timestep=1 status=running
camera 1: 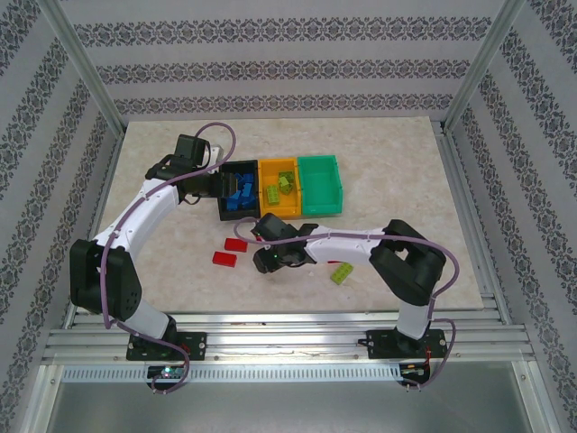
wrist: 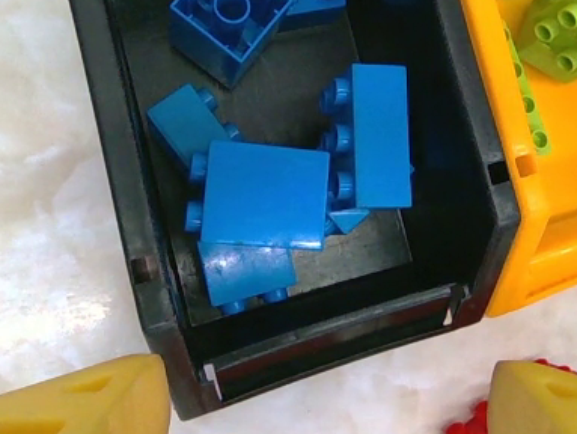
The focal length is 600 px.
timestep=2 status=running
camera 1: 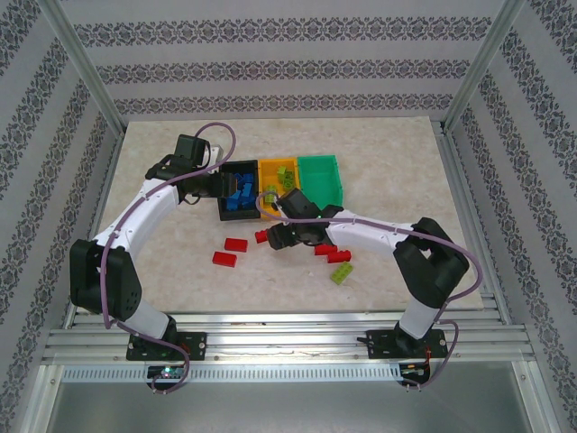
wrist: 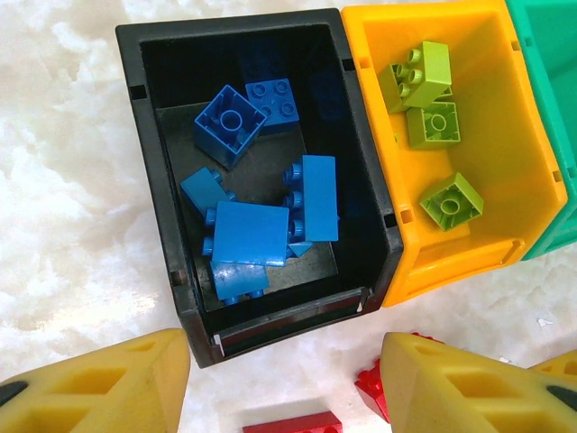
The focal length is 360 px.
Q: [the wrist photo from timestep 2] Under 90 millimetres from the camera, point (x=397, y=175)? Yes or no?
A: no
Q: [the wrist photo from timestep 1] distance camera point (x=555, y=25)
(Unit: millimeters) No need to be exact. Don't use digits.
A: two hundred forty-three millimetres
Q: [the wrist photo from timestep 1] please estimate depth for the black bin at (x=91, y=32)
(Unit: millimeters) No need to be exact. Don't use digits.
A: one hundred sixty-five millimetres
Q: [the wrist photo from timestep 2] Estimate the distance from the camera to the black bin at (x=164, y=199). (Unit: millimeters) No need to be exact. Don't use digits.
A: one hundred sixty-four millimetres
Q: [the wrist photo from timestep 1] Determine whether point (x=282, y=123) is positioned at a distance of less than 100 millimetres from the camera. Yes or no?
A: no
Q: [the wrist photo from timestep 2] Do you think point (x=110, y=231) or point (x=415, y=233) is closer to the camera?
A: point (x=415, y=233)
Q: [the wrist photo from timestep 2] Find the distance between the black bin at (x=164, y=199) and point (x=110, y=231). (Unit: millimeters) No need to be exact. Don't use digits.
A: eighty-nine millimetres
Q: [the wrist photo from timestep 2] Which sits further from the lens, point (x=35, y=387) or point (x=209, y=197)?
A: point (x=209, y=197)
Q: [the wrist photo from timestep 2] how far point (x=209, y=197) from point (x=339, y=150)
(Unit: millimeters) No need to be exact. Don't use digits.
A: eighty-three millimetres
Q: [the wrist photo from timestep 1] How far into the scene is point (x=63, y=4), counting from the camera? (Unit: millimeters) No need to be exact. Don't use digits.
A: two hundred forty millimetres
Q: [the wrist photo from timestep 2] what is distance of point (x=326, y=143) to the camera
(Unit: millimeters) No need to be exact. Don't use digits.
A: two hundred thirty millimetres
